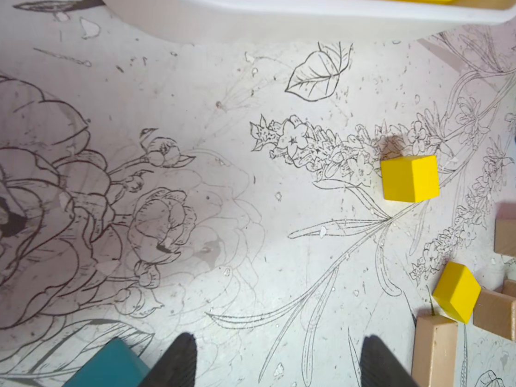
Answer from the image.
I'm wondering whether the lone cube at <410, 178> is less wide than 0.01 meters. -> No
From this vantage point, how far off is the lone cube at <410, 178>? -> Around 0.192 meters
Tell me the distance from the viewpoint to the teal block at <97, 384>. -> Around 0.122 meters
